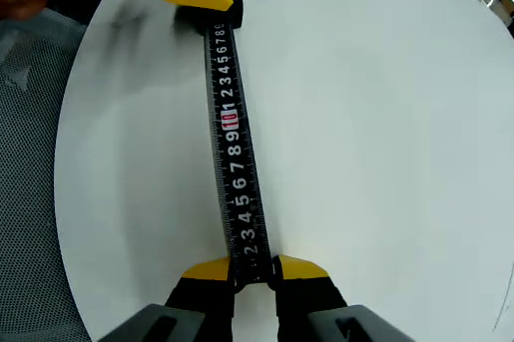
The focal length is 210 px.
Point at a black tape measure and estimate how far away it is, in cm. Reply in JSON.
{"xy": [236, 168], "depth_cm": 11.5}
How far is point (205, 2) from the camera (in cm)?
11.1
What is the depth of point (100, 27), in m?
0.177
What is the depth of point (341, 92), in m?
0.144
